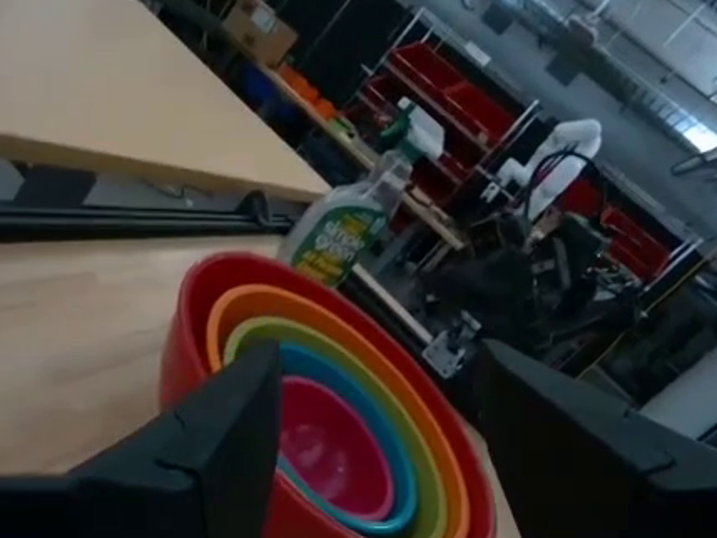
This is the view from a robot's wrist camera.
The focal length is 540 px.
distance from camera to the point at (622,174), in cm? 450.1
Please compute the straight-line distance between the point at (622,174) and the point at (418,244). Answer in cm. 208.4
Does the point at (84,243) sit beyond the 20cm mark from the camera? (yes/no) Yes.
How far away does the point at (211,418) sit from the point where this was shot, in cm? 7.0
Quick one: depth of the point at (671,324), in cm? 476.6
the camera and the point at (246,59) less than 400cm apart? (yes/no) Yes.
